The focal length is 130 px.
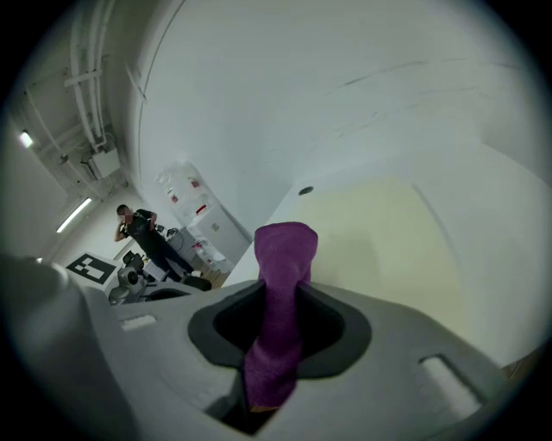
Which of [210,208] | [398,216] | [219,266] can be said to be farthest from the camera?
[219,266]

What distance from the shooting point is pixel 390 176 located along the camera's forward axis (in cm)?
31.2

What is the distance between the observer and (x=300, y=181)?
64.0cm

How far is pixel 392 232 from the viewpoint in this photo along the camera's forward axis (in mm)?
195

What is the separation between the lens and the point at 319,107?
39.0 centimetres

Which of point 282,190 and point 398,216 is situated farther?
point 282,190

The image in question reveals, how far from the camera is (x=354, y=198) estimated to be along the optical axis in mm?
330

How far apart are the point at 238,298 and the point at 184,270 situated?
8.279ft

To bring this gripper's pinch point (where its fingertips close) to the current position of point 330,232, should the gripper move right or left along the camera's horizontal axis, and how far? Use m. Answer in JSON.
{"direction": "right", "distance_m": 0.132}

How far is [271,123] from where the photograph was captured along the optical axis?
507mm

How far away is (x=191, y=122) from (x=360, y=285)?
3.719 feet

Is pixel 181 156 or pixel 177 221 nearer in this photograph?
pixel 181 156

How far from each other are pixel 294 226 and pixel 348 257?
16.1 centimetres

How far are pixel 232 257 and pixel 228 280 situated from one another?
870 mm

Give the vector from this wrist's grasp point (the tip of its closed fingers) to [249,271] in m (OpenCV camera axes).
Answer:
(-0.064, 0.088, 0.212)

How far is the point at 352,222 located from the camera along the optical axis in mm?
272

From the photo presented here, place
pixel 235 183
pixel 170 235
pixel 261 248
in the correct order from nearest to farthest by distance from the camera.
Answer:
pixel 261 248 < pixel 235 183 < pixel 170 235

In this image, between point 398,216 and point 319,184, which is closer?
point 398,216

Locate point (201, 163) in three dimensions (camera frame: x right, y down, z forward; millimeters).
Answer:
(-583, -420, 875)

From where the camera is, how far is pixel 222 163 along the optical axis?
2.576ft

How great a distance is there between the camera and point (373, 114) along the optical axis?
0.320m

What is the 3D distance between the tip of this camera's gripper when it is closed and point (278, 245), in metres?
0.030

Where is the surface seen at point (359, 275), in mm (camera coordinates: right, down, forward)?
(134, 94, 180)

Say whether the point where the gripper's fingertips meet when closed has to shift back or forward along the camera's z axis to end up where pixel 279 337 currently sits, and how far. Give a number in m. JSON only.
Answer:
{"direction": "back", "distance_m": 0.031}

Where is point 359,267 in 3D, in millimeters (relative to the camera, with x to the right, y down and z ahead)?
(139, 85, 190)

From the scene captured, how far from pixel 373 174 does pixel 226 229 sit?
1.123m

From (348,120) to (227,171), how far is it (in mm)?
749
